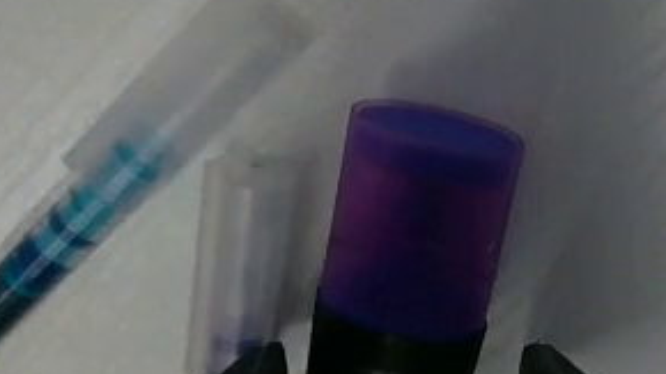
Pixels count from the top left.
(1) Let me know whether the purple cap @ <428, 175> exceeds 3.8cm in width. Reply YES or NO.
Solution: NO.
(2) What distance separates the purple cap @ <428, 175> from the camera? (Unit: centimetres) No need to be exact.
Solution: Somewhere near 13cm.
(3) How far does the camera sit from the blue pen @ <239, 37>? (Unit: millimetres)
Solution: Approximately 141mm.
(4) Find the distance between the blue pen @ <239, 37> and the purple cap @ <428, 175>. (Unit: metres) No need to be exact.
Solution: Roughly 0.04m in a straight line.
